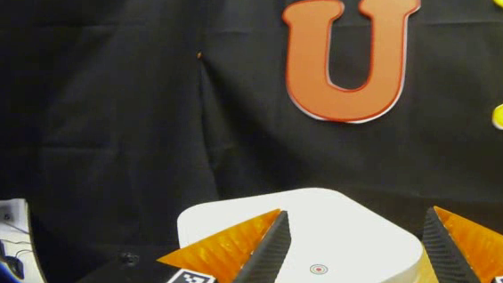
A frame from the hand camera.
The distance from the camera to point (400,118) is 455 millimetres.
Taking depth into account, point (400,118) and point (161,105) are 604 millimetres apart.
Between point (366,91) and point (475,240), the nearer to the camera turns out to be point (475,240).
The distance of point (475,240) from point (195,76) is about 778 millimetres.
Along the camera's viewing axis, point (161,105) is 762 millimetres out.
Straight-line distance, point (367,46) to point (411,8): 119 millimetres.
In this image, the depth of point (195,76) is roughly 779 millimetres.
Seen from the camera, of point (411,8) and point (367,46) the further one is point (367,46).
